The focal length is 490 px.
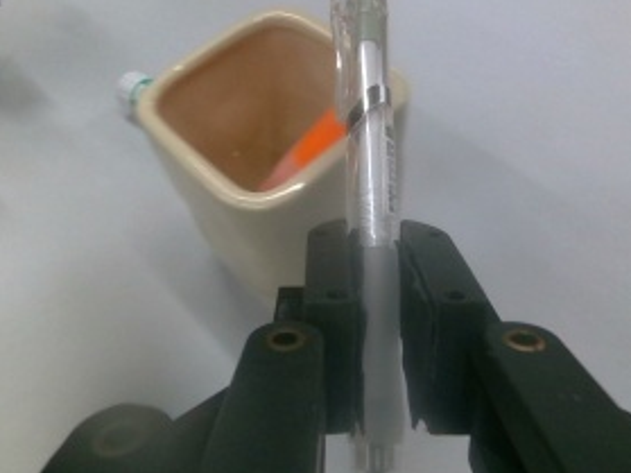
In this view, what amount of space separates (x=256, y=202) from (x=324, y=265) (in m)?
0.07

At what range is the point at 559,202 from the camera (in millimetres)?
263

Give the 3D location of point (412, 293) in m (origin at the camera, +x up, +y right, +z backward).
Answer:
(-0.010, 0.017, -0.084)

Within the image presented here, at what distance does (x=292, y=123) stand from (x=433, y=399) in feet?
0.63

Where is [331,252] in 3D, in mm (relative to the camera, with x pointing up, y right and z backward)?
(-3, 3, -93)

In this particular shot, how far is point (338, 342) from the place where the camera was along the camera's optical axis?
0.08 meters

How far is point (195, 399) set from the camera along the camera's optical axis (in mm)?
230

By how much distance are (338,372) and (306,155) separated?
12.4 centimetres

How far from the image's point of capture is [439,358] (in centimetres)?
7.5

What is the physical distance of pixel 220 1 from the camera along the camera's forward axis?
0.38m

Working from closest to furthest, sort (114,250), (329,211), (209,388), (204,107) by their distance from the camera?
(329,211) < (204,107) < (209,388) < (114,250)

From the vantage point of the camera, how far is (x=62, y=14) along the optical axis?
395mm

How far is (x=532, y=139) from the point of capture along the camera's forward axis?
28.6 centimetres

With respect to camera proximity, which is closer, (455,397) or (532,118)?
(455,397)

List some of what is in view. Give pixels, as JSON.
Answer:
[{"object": "cream square cup", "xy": [238, 175]}, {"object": "clear pen", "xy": [367, 107]}, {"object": "orange marker", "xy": [310, 145]}]

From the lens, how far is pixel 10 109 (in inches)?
13.57

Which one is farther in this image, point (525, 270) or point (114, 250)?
point (114, 250)

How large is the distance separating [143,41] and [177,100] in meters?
0.21
